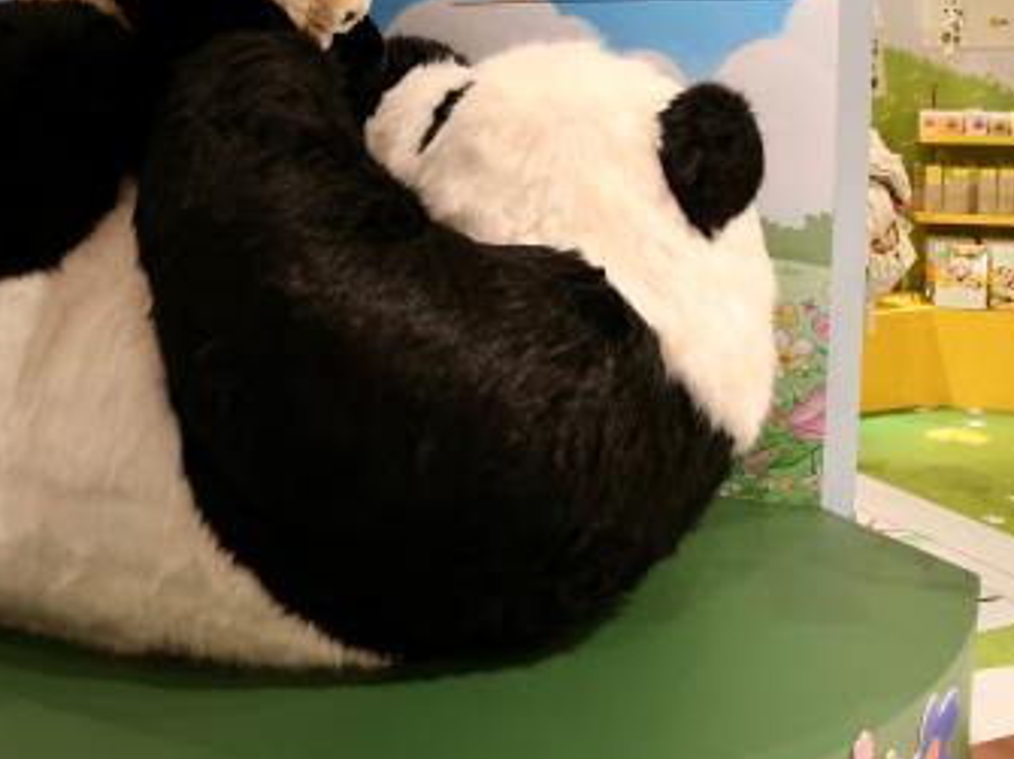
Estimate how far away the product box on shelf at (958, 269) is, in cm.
453.5
